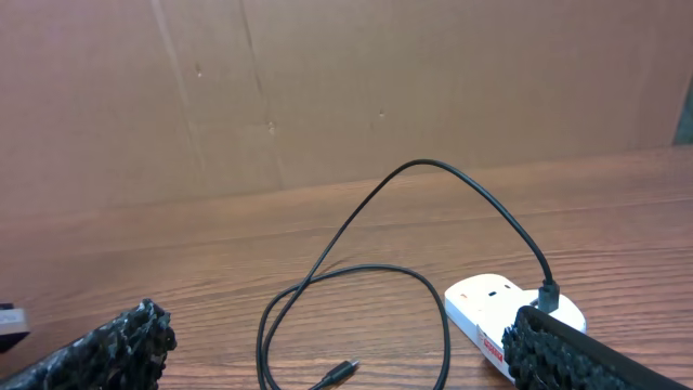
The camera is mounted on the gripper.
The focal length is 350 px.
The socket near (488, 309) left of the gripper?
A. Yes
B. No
B
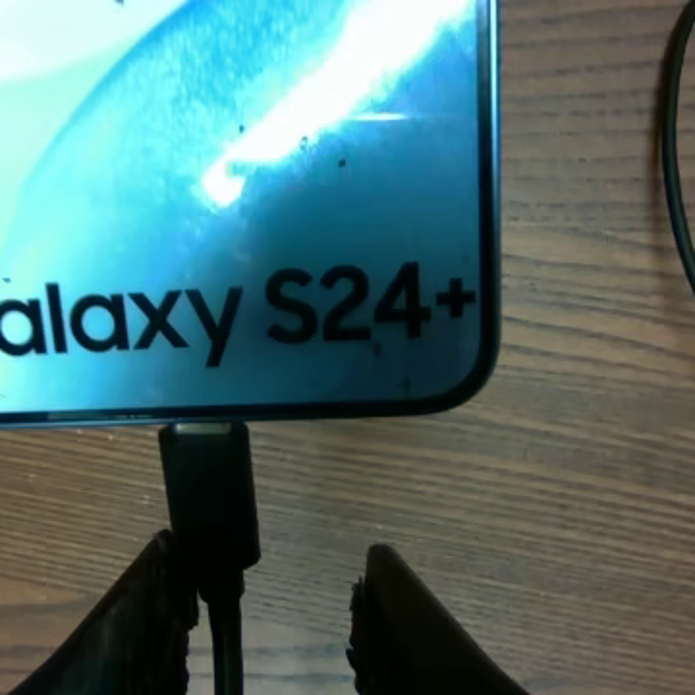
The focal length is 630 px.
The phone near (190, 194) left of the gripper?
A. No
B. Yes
B
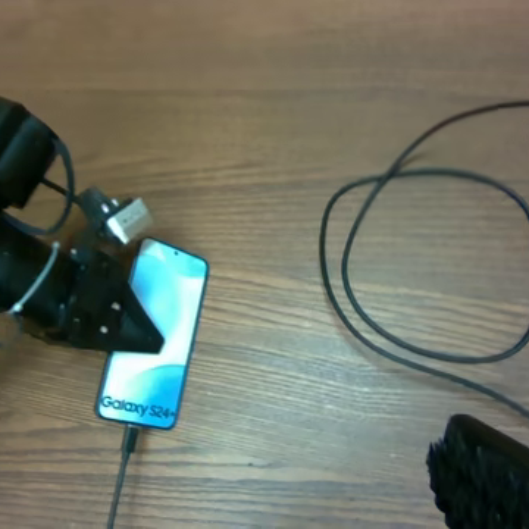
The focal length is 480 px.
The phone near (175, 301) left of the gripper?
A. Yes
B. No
A
